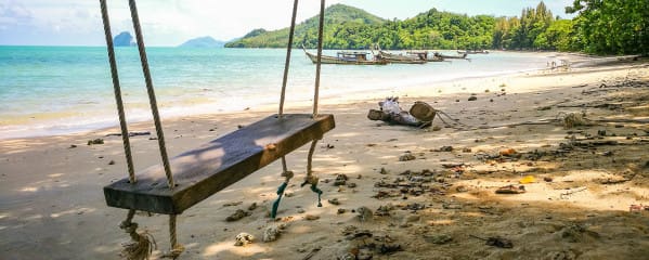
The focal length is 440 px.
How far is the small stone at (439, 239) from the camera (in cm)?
283.0
